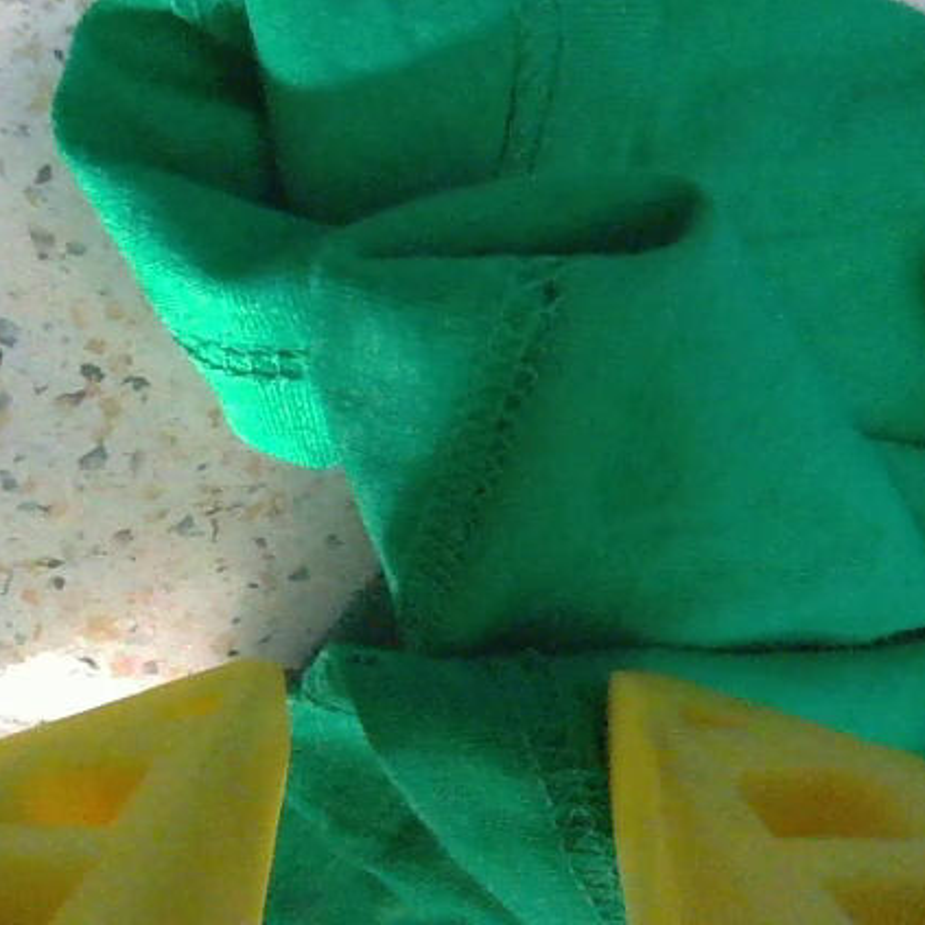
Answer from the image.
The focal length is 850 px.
### Sideways move to line up with the cloth located at <683, 291>, please. In cm, please.
Just about 2.5cm right.

### From the tips of the fingers, how far forward along the approach axis is the cloth located at <683, 291>? In cm, please.
Around 1.8cm forward.

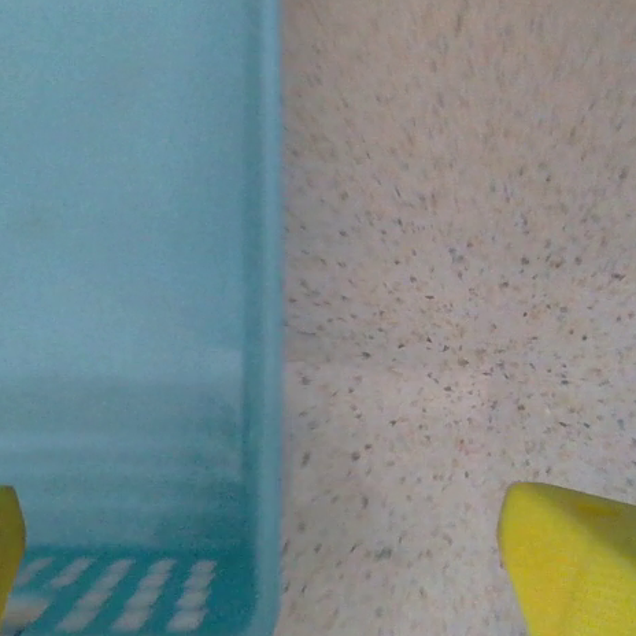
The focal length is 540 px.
### Sideways move to line up with the basket located at <47, 292>, please. In cm, please.
Just about 9.1cm left.

### From the tips of the fingers, how far forward along the approach axis is the basket located at <47, 292>? In cm, please.
Around 14.5cm forward.

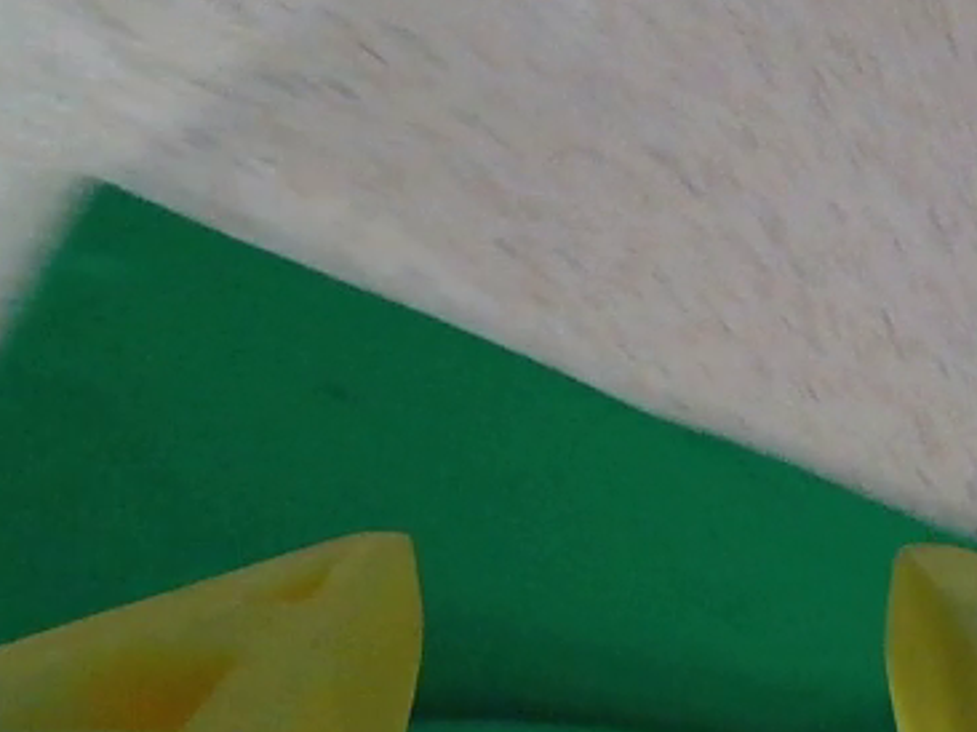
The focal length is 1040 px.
### From the tips of the fingers, how far forward along the approach axis is the green cloth located at <652, 677>? In cm, please.
Around 10.3cm forward.

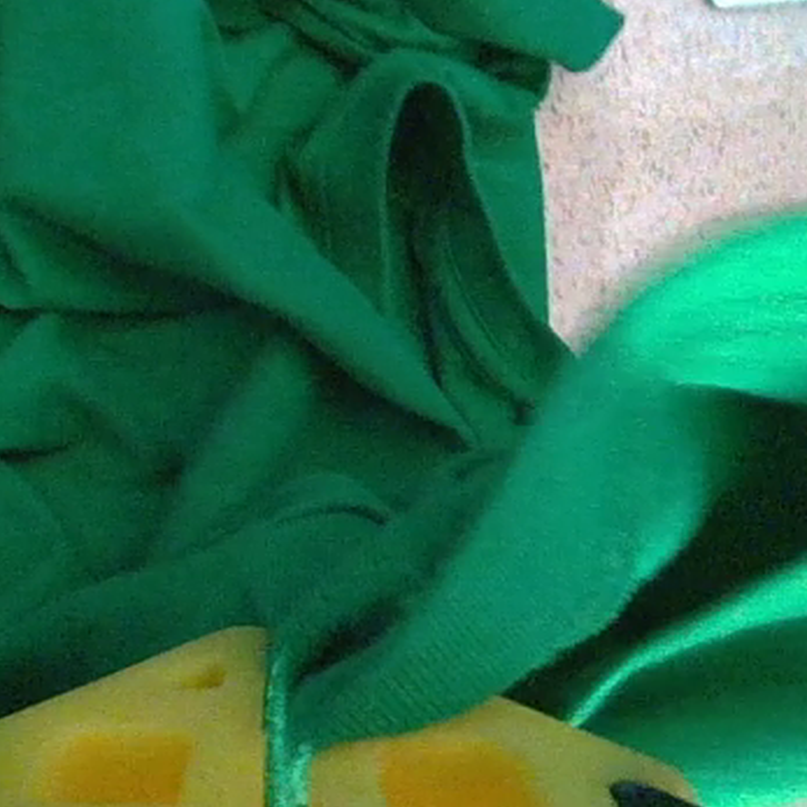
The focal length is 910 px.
### From the tips of the fingers, how far forward along the approach axis is the green cloth located at <38, 294>? In cm, please.
Around 12.2cm forward.

